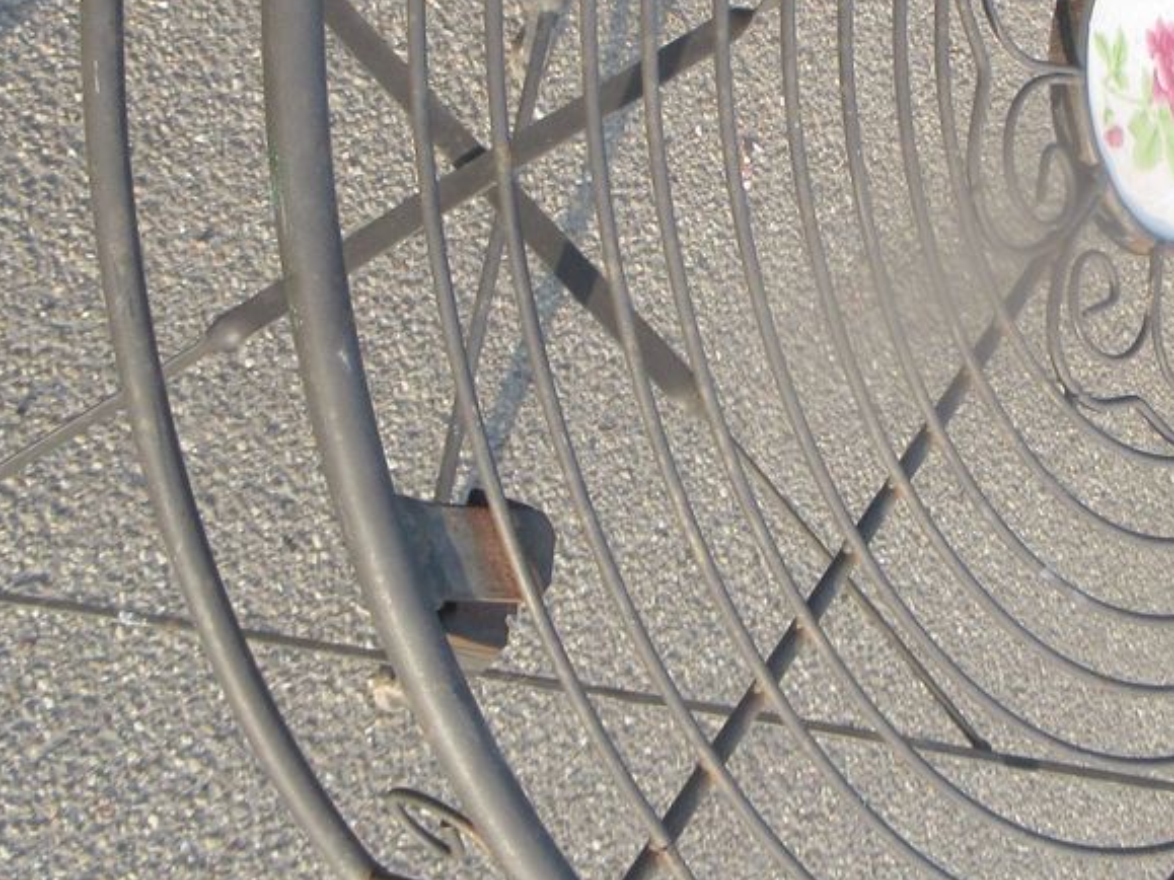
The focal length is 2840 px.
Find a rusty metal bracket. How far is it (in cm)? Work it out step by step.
Location: (477, 566)
Edge pixels: (461, 501), (499, 653)
Size in the image = sqrt((499 - 461)^2 + (653 - 501)^2) = 157 px
Actual size: about 6.5 cm
Depth = focal length * actual size / size in the image = 2840 * 6.5 / 157 = 117.6 cm
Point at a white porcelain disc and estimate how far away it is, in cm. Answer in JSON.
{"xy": [1166, 90], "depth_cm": 147.6}
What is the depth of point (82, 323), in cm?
176.7
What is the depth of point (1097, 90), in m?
1.434
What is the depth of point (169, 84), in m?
1.862
